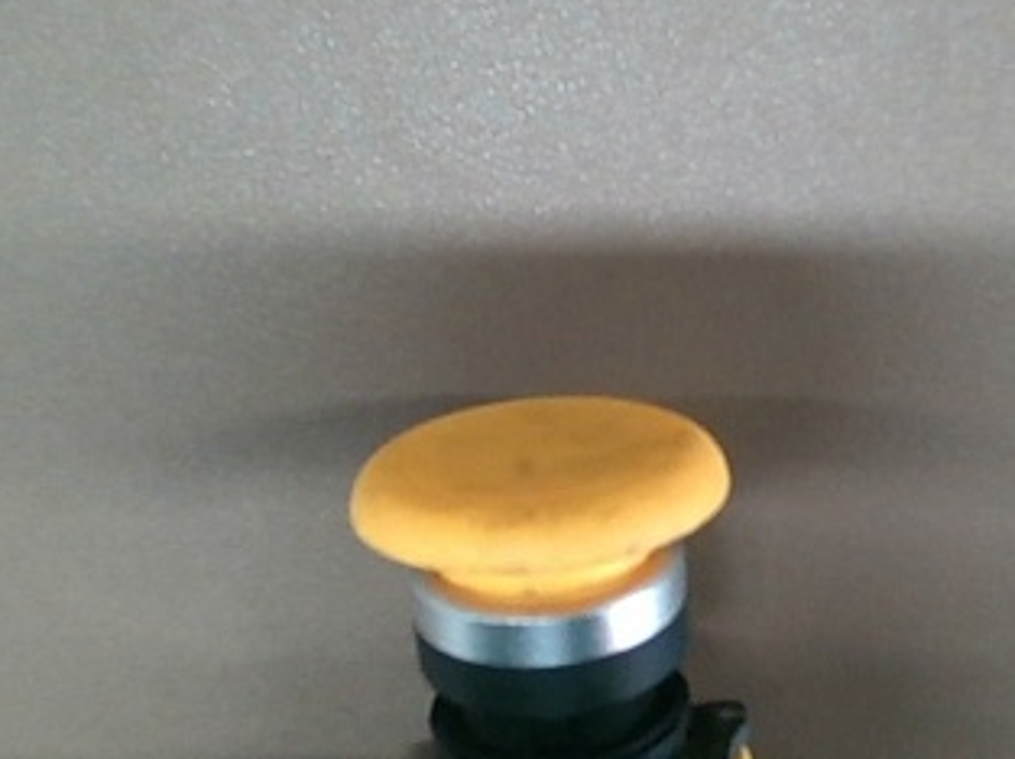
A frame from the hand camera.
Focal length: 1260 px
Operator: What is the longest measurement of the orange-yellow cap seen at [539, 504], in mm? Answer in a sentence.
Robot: Based on the photo, the length of the orange-yellow cap seen at [539, 504] is estimated at 38 millimetres.
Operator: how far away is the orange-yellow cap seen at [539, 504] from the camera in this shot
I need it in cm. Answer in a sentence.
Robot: Relative to the camera, the orange-yellow cap seen at [539, 504] sits at a depth of 12.5 centimetres.
